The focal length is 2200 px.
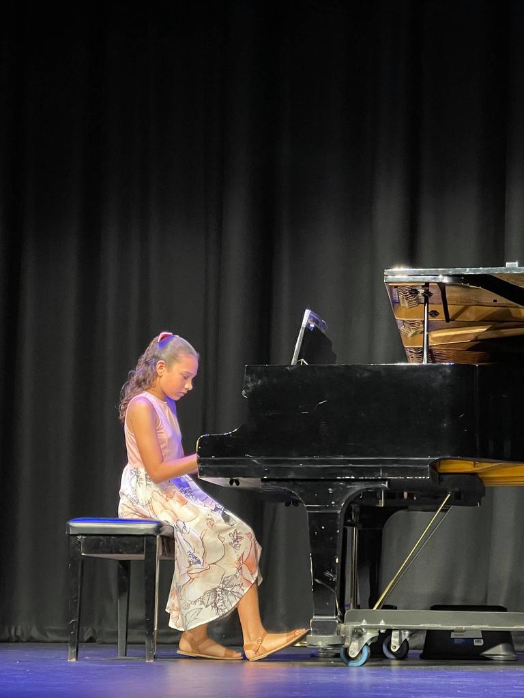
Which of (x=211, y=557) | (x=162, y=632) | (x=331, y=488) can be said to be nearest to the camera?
(x=331, y=488)

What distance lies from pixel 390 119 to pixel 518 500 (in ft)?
6.35

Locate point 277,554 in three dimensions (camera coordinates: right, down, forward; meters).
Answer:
(0.07, 0.95, 10.11)

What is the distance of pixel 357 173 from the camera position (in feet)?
34.7

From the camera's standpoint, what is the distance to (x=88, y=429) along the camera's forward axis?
10828mm

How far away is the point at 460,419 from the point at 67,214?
489 centimetres

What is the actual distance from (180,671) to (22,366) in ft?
14.7

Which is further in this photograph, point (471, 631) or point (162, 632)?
point (162, 632)

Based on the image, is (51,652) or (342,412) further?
(51,652)

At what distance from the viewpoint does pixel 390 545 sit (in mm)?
9961

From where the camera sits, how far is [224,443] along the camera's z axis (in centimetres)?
690

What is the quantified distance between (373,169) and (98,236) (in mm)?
1584

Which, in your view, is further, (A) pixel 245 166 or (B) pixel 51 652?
(A) pixel 245 166

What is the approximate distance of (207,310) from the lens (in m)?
10.8

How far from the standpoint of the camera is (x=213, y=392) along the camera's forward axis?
10.6 m

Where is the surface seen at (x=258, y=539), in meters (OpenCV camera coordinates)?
(-0.02, 0.89, 10.21)

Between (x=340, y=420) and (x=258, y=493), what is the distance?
120 cm

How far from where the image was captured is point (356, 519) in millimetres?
8008

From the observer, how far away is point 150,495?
8234 mm

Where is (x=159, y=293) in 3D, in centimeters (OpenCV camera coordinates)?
(-51, -27, 1086)

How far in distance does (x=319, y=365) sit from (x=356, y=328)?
11.5 feet

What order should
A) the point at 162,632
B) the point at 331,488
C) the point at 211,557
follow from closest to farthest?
the point at 331,488
the point at 211,557
the point at 162,632

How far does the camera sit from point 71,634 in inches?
304
